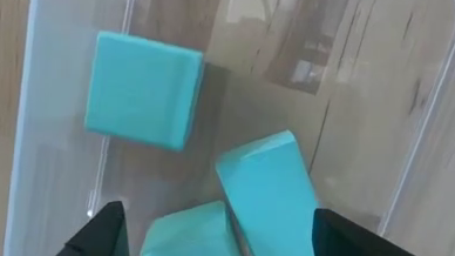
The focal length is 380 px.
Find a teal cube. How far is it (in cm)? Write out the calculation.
Location: (145, 78)
Edges: (92, 79), (195, 102)
Span in the image = sqrt((195 - 92)**2 + (102 - 79)**2) = 106 px
Actual span ~ 3.0 cm
Depth = focal length * actual span / span in the image = 380 * 3.0 / 106 = 10.8 cm
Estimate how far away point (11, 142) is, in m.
0.145
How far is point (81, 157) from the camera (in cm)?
14.7
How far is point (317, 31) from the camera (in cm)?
13.6
